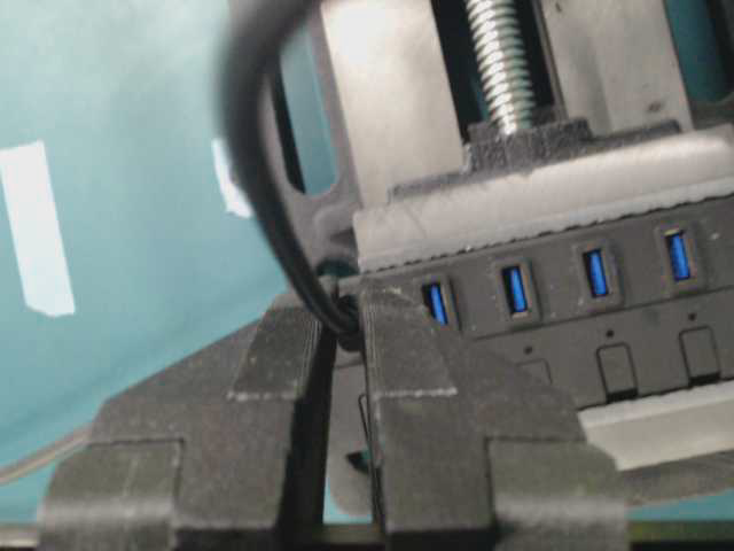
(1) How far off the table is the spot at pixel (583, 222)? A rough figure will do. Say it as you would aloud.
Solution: six centimetres
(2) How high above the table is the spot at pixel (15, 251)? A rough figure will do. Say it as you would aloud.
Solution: zero centimetres
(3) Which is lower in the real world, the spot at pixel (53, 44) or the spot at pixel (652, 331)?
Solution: the spot at pixel (53, 44)
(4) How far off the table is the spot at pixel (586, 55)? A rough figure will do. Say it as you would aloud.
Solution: three centimetres
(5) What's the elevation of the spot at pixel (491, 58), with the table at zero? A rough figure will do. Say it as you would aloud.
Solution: four centimetres
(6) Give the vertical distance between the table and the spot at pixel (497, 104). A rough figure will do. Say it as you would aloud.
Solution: four centimetres
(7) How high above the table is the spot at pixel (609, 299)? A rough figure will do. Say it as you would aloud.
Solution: six centimetres
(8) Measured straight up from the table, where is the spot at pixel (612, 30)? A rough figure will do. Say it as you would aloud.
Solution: three centimetres
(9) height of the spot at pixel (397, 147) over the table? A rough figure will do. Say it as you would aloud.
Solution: three centimetres
